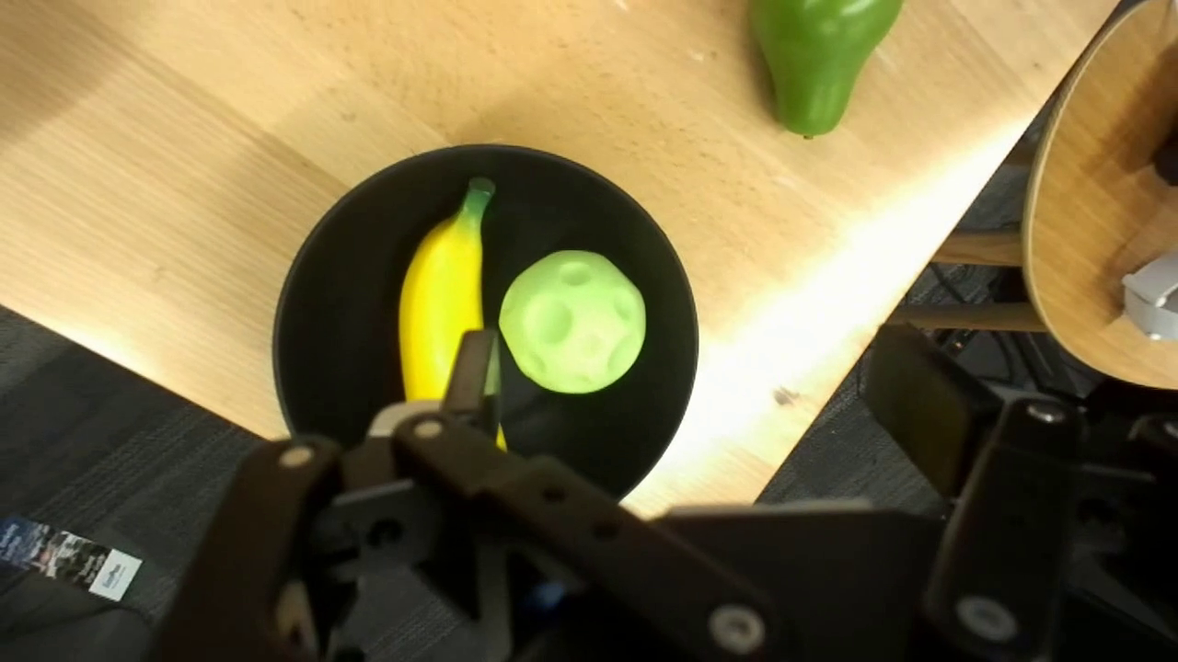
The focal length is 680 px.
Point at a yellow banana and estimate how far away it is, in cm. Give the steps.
Pixel: (438, 293)
Edge pixels: (402, 285), (480, 292)
Apparent size = √((480 - 402)² + (292 - 285)²) = 78 px
Physical size ≈ 3.4 cm
Depth = focal length · physical size / apparent size = 680 · 3.4 / 78 = 29.6 cm
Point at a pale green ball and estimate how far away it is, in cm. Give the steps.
Pixel: (575, 322)
Edge pixels: (522, 272), (624, 374)
Apparent size = √((624 - 522)² + (374 - 272)²) = 144 px
Physical size ≈ 6.2 cm
Depth = focal length · physical size / apparent size = 680 · 6.2 / 144 = 29.3 cm
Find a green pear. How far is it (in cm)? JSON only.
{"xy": [823, 54], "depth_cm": 29.9}
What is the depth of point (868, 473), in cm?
155.7
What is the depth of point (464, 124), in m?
0.317
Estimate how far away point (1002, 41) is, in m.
0.367
